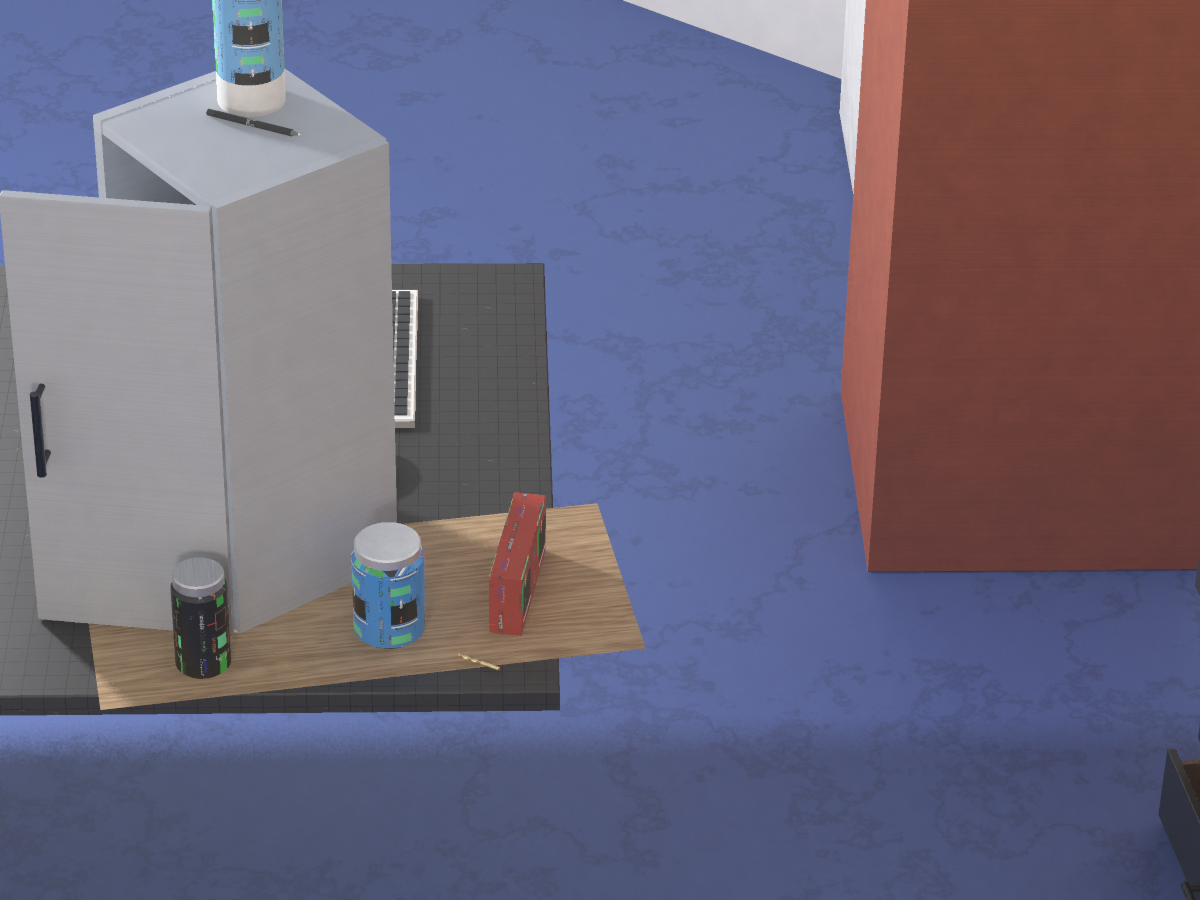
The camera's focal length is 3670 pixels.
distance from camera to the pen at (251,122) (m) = 4.05
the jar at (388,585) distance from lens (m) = 4.17
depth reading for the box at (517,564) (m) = 4.23
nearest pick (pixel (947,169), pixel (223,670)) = pixel (223,670)
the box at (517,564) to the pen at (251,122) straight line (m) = 0.60
